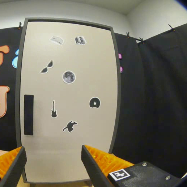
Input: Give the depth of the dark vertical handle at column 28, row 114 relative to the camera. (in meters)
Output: 0.285 meters, roughly.
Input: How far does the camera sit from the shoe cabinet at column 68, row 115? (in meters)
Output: I'd estimate 0.365 meters.
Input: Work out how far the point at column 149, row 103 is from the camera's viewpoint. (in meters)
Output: The depth is 1.109 meters.
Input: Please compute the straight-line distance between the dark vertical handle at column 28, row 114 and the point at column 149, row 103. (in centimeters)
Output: The distance is about 111.9 centimeters.
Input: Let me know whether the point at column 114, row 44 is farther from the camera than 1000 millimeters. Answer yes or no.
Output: no
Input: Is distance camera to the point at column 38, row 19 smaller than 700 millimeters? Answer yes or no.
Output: yes
